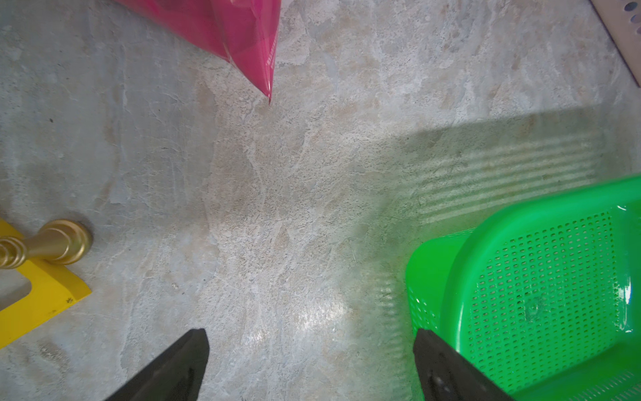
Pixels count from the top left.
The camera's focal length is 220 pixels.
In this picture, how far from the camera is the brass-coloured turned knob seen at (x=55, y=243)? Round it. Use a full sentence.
Relative to the camera, the brass-coloured turned knob seen at (x=55, y=243) sits at a depth of 0.15 m.

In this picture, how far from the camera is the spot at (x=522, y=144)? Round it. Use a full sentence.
Relative to the camera, the spot at (x=522, y=144) sits at a depth of 0.25 m.

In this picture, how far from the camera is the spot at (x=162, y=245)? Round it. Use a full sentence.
Relative to the camera, the spot at (x=162, y=245) sits at a depth of 0.18 m.

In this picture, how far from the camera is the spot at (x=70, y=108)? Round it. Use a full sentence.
Relative to the camera, the spot at (x=70, y=108) sits at a depth of 0.16 m.

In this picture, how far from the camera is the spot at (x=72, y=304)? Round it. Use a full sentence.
Relative to the camera, the spot at (x=72, y=304) sits at a depth of 0.15 m.

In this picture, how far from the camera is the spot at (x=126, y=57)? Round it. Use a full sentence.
Relative to the camera, the spot at (x=126, y=57) sits at a depth of 0.17 m.

